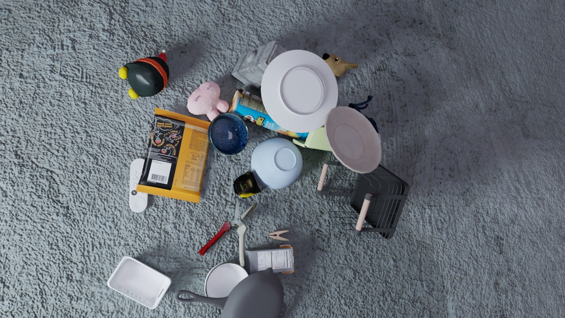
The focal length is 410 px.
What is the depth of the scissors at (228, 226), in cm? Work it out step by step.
Opposite edges: (257, 202), (240, 265)
True size across the line of sight: about 16.7 cm
Size in pixels = sqrt((257 - 240)^2 + (265 - 202)^2) = 65 px
Distance from the camera = focal length * true size / size in pixels = 410 * 16.7 / 65 = 105.3 cm
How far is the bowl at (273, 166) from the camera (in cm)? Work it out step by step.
Opposite edges: (250, 163), (302, 163)
True size across the line of sight: about 14.5 cm
Size in pixels = 302 - 250 = 52 px
Distance from the camera = focal length * true size / size in pixels = 410 * 14.5 / 52 = 114.3 cm
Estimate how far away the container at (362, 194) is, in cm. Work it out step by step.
Opposite edges: (316, 191), (409, 191)
True size across the line of sight: about 24.9 cm
Size in pixels = 409 - 316 = 93 px
Distance from the camera = focal length * true size / size in pixels = 410 * 24.9 / 93 = 109.8 cm
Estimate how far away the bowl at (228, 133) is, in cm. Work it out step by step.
Opposite edges: (228, 112), (228, 154)
True size across the line of sight: about 11.4 cm
Size in pixels = 154 - 112 = 42 px
Distance from the camera = focal length * true size / size in pixels = 410 * 11.4 / 42 = 111.3 cm
